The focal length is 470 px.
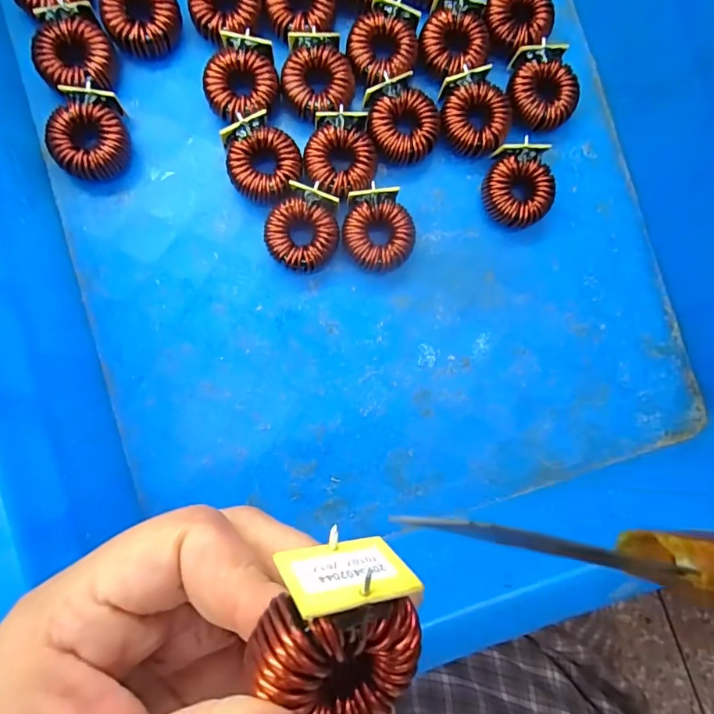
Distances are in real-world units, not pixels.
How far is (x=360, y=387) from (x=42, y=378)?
0.459 ft

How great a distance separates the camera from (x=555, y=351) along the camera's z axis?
0.257 metres

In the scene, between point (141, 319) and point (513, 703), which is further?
point (513, 703)

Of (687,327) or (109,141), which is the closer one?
(109,141)

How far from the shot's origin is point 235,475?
9.53 inches

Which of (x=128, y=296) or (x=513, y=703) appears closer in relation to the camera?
(x=128, y=296)

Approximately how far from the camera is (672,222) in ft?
0.806

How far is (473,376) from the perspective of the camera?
0.254 m

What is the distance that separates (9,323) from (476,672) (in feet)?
0.972

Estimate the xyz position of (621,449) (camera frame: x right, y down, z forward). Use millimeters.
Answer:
(143, 50, 257)

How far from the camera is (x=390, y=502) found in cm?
24.6

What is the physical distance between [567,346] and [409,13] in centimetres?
19.2

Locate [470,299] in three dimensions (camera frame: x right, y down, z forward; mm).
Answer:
(62, -31, 257)

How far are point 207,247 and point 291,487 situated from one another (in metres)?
0.131

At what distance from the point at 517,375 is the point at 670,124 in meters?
0.142

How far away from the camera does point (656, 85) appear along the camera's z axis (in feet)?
0.763

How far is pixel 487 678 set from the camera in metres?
0.276

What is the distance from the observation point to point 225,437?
242 millimetres

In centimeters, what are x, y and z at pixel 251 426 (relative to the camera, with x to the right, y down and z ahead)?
(-5.4, 3.6, 24.4)

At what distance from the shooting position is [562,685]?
0.951 ft

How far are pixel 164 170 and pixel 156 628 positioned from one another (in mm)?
215
